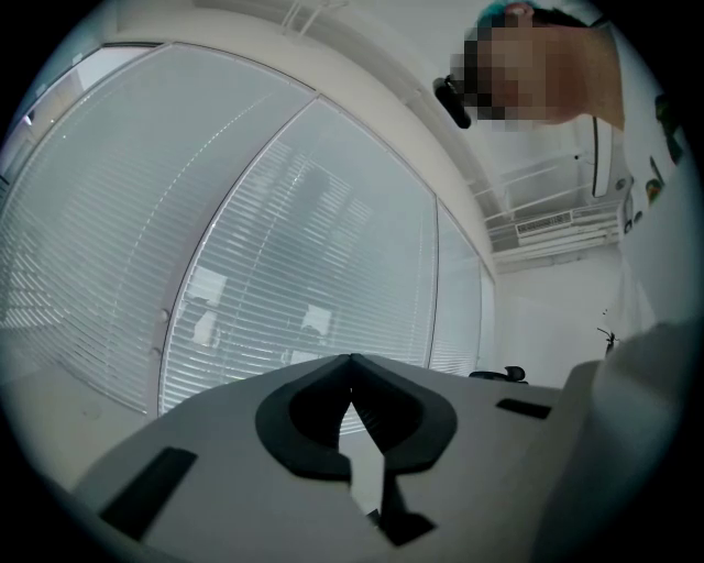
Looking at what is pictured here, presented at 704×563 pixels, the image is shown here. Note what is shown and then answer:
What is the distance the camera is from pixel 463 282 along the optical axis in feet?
4.391

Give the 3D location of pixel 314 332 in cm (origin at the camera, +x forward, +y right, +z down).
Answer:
(52.1, -12.5, 17.0)

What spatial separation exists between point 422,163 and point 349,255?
1279 millimetres

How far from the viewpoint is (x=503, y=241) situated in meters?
2.488

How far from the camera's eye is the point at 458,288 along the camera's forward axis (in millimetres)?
1234

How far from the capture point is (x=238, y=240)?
419 mm

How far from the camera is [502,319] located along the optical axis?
2.265 m

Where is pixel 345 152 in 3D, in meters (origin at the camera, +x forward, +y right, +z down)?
(0.716, -0.033, -0.650)

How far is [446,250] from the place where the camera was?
118.1 centimetres

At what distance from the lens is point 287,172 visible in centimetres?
53.0

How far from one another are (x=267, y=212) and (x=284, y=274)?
0.685ft

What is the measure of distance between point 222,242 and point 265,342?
0.311 m

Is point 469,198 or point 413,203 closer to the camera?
point 413,203

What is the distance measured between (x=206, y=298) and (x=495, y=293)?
3.565 metres

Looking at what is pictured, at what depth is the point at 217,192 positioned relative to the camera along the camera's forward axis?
0.386m

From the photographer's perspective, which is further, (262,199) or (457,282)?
(457,282)

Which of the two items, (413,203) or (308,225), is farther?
(413,203)

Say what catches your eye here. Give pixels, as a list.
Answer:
- window blinds [274, 252]
